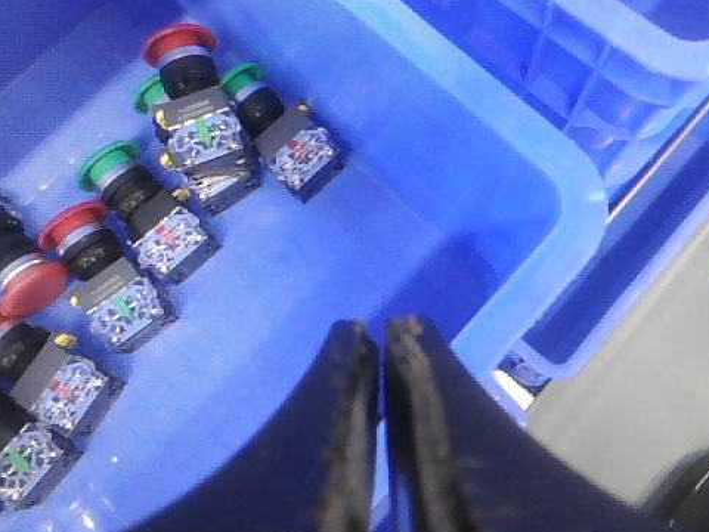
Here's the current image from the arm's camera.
Operator: Please verify whether the lens is less than 52 centimeters from the point at (148, 358). Yes or no?
Robot: Yes.
Operator: the camera and the point at (219, 253) less than 80 centimeters apart? Yes or no?
Robot: Yes.
Operator: please estimate depth for the point at (466, 285)
Robot: Approximately 38.3 centimeters.
Operator: Give me the range from the camera to the point at (525, 111).
Robot: Approximately 24.1 centimeters.
